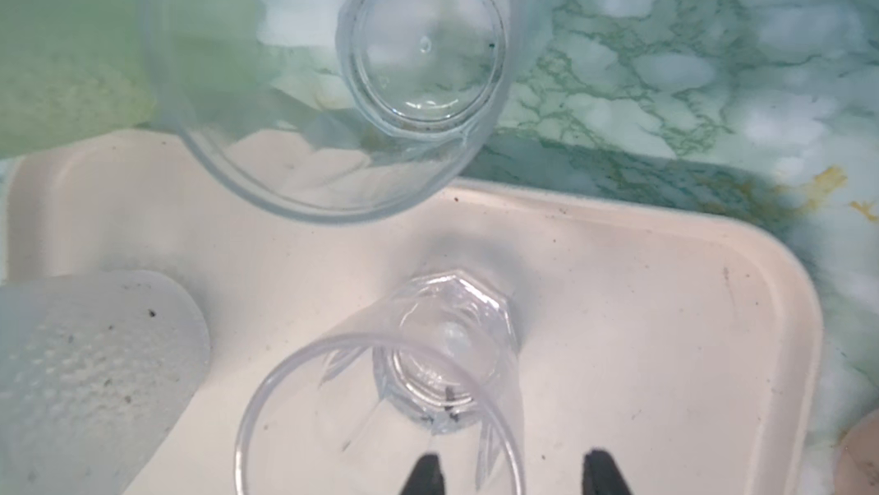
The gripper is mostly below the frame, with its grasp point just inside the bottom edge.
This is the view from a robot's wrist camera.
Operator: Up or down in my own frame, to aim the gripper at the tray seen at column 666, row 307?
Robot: Go down.
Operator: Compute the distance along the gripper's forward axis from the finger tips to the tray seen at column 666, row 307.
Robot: 79 millimetres along the approach axis.
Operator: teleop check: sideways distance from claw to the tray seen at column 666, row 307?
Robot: Should be 53 millimetres to the right.
